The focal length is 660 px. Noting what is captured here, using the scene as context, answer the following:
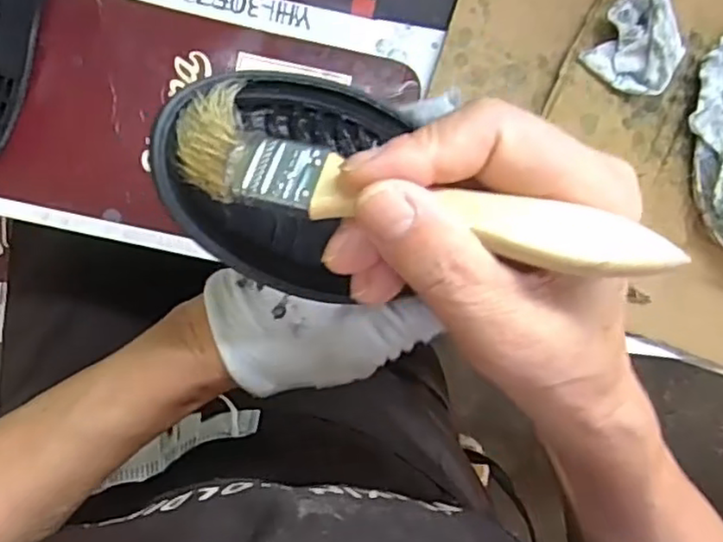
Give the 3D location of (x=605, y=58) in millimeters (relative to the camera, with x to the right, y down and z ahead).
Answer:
(151, -132, 418)

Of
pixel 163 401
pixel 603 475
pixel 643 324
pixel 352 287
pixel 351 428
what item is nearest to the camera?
pixel 352 287

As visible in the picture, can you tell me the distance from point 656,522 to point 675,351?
22.7 centimetres

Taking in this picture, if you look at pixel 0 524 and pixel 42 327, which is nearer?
pixel 0 524

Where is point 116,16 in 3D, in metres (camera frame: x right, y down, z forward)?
(-0.152, -0.157, 0.399)

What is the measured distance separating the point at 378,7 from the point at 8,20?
8.60 inches

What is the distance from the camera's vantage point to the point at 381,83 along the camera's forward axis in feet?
1.381

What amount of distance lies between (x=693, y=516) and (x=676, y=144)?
0.257m

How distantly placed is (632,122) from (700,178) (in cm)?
5.5

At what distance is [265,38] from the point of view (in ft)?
1.357

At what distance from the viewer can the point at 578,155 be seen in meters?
0.179

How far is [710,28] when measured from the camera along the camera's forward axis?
451 millimetres

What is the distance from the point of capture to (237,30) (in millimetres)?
412

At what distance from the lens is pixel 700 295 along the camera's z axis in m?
0.462

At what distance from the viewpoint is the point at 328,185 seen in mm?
189

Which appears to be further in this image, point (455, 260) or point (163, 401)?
point (163, 401)

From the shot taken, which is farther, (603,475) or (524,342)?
(603,475)

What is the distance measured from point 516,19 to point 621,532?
30.7cm

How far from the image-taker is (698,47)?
44.6 centimetres

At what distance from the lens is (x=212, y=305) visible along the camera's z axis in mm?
271

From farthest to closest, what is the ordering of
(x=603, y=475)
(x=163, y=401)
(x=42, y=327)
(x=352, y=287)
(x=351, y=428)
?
(x=42, y=327)
(x=351, y=428)
(x=163, y=401)
(x=603, y=475)
(x=352, y=287)

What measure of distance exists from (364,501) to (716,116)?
34.2 cm

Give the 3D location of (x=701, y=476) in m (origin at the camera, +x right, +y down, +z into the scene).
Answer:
(0.680, 0.413, 1.364)
